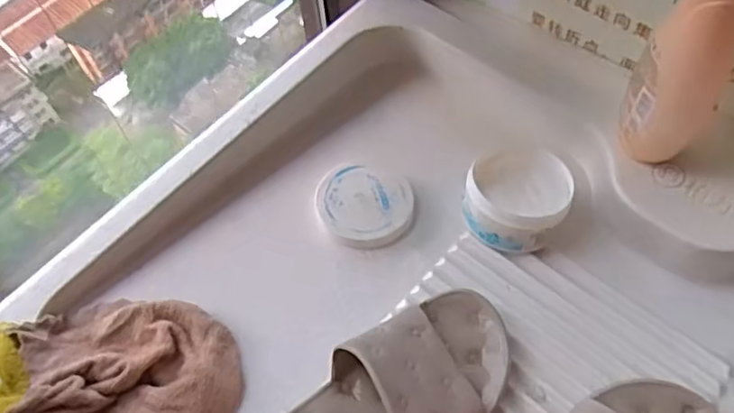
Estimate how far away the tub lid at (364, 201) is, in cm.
59.9
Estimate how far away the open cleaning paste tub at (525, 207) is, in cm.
58.2
